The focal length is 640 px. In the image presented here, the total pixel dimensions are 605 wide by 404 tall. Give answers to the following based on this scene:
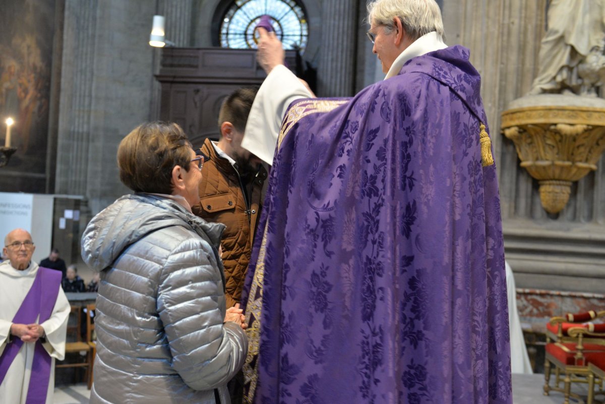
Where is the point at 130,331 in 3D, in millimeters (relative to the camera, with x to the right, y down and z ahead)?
(-431, 326, 1608)

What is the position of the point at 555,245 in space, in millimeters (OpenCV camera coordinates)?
(2096, 359, 5297)

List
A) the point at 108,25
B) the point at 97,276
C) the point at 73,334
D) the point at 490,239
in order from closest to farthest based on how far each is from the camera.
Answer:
the point at 490,239 < the point at 73,334 < the point at 97,276 < the point at 108,25

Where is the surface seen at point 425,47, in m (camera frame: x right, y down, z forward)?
(0.36, -0.45, 1.85)

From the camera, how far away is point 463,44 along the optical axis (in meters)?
5.46

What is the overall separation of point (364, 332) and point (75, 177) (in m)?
14.7

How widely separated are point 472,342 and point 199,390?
0.76 metres

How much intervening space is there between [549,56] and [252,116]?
383cm

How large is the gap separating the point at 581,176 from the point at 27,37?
13.1 metres

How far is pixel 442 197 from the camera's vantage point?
1.70 metres

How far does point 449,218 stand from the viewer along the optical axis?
1707mm

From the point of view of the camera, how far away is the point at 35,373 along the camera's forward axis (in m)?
4.98

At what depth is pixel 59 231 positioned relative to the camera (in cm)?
1384

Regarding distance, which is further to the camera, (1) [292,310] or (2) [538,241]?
(2) [538,241]

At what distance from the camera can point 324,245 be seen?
178cm

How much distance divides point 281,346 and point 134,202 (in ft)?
1.91

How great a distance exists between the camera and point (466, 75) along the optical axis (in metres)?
1.85

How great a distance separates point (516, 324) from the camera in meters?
4.96

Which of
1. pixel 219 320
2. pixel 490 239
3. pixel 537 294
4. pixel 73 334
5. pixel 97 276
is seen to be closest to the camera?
pixel 219 320

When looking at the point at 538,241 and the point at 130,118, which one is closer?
the point at 538,241

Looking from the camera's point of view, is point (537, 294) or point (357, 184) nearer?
point (357, 184)

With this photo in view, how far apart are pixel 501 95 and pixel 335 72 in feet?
29.0

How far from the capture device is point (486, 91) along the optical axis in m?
5.39
